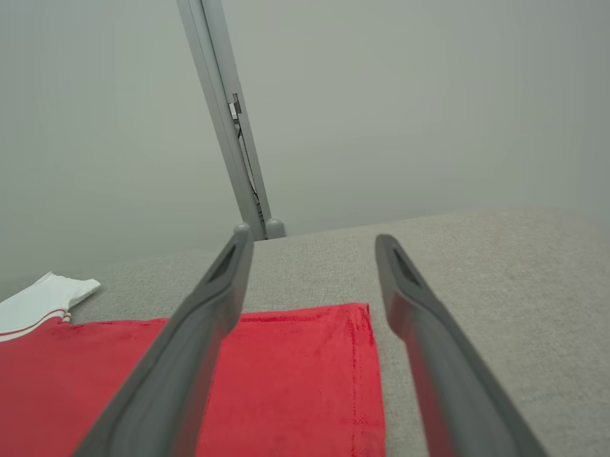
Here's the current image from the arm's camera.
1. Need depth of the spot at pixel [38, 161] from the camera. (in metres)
Depth: 0.611 m.
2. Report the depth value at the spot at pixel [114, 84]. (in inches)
The depth is 21.3 in.
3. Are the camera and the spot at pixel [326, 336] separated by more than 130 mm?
yes
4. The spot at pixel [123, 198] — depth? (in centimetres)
Roughly 65.1 cm.
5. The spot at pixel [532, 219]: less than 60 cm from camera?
yes
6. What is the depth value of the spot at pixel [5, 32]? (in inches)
The camera is 19.5 in from the spot at pixel [5, 32].
